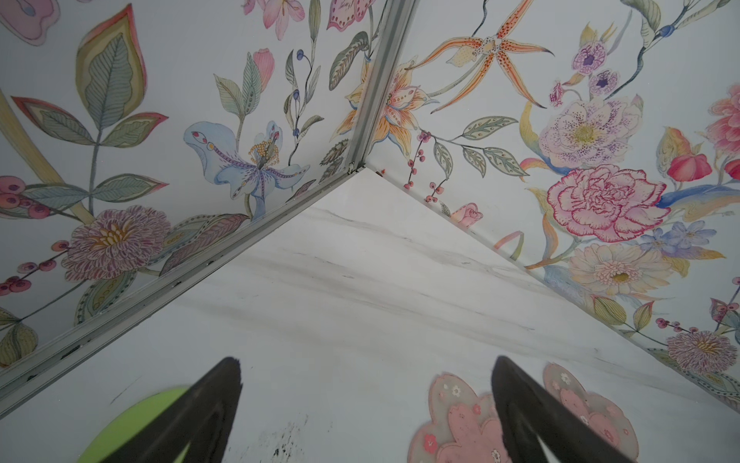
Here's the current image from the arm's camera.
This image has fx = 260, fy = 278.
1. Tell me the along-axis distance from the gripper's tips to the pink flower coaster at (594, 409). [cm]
Around 14.0cm forward.
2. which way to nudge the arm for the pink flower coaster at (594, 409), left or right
I'd say right.
